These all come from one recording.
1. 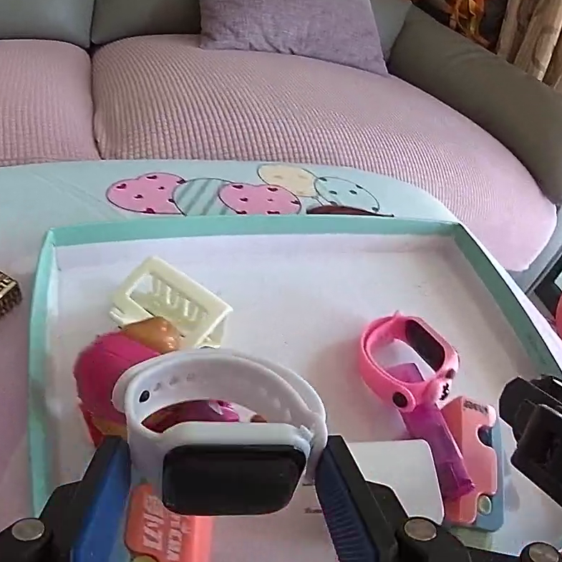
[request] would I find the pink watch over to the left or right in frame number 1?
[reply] Right
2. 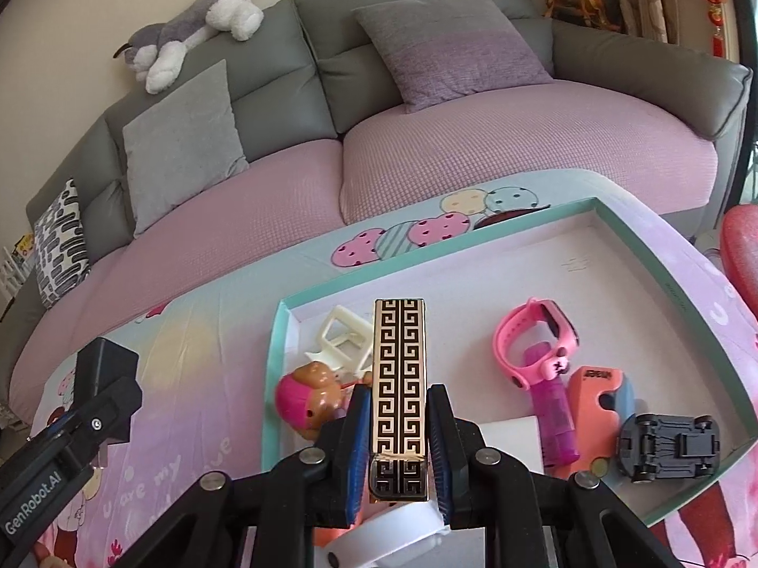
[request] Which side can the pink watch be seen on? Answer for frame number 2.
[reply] Right
